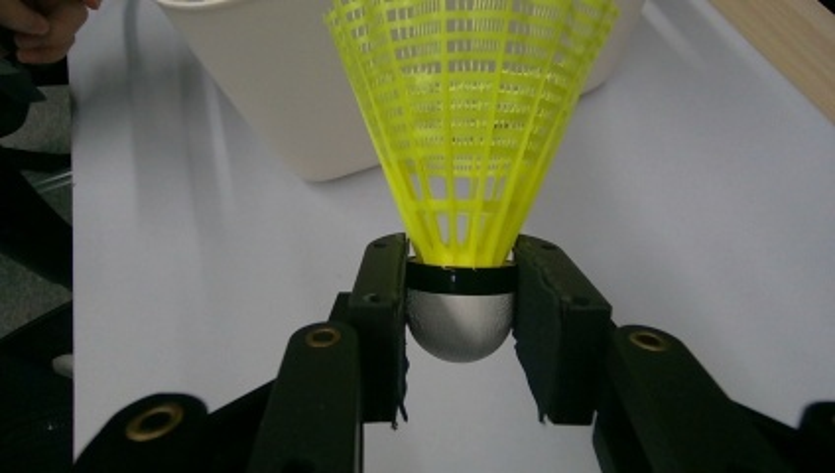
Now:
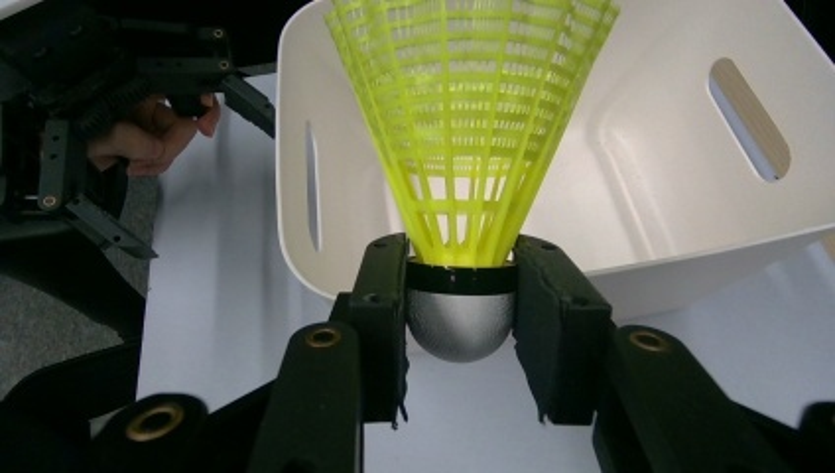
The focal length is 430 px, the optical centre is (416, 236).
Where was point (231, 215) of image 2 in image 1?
[149, 108]
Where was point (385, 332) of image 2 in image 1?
on the gripper
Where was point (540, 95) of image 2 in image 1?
moved
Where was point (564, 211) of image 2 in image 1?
hidden
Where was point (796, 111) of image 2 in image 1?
out of view
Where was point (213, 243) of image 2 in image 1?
[134, 135]
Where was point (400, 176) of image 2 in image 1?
moved
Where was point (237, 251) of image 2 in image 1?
[159, 137]
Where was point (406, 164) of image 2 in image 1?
moved
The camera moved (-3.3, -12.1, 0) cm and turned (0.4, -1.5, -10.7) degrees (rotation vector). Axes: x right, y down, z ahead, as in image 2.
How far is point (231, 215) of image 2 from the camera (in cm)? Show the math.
In image 1: (149, 108)
Lens distortion: small
Without the rotation = (149, 108) rotated by (-0.4, 1.5, 10.7) degrees = (192, 68)
Shift in y = 68 − 215 = -147 px
Pixels from centre = 68 − 236 = -168 px
Depth = (focal length × move down − pixels from centre × move ahead) / shift = (430 × (-12.1) − (-168) × 0) / (-147) = (-5203 − 0) / (-147) = -5203 / (-147) = 35.4 cm
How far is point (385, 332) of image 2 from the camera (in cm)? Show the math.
In image 1: it moves with the camera, so can't triangulate
Depth ≈ 7.3 cm
